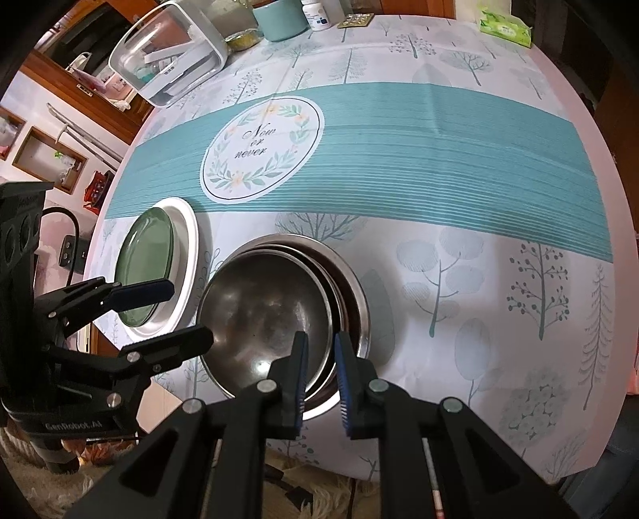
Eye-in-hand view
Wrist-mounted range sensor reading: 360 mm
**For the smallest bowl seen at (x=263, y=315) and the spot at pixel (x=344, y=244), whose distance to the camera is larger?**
the spot at pixel (x=344, y=244)

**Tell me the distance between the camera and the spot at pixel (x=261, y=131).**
308 mm

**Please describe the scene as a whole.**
A table with rounded edges is covered by a pale cloth printed with trees and crossed by a wide teal band. Nested metal bowls and a green dish resting on white dishware sit near the black robotic grippers, while a clear plastic container, a teal container and a green packet stand towards the far edge. Wooden furniture and a wall with small recessed shelves are visible in the background.

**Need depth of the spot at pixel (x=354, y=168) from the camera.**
247 mm

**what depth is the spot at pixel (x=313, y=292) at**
156 mm

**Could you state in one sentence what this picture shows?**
The picture shows black robotic grippers over a table with a printed cloth, on which metal bowls and a stack of green and white dishes have been placed.

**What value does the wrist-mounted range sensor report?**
360 mm

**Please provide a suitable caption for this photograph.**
A robot's gripper reaches towards nested metal bowls on a patterned tablecloth.

